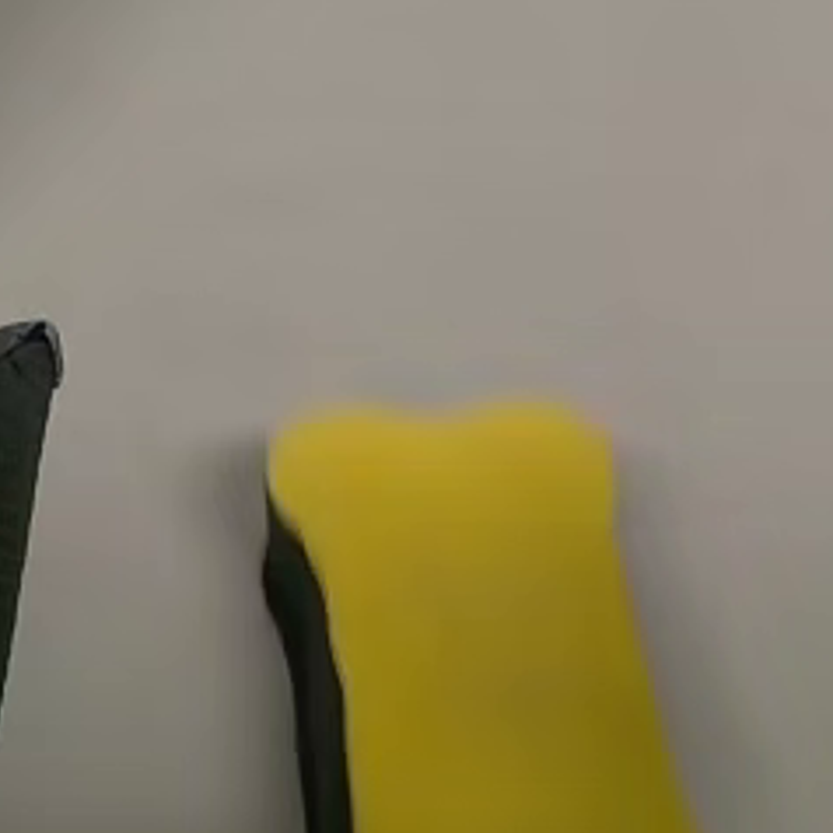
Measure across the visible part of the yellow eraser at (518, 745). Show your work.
Physical size ~ 4.2 cm
Endpoints: (300, 765), (663, 733)
Size in pixels = sqrt((663 - 300)**2 + (765 - 733)**2) = 364 px
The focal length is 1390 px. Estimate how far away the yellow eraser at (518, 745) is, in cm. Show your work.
Distance = focal length * physical size / size in pixels = 1390 * 4.2 / 364 = 16.0 cm
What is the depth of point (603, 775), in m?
0.153
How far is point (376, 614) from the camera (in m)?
0.165
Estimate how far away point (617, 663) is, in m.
0.162
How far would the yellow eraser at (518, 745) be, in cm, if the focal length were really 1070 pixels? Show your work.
Distance = focal length * physical size / size in pixels = 1070 * 4.2 / 364 = 12.3 cm
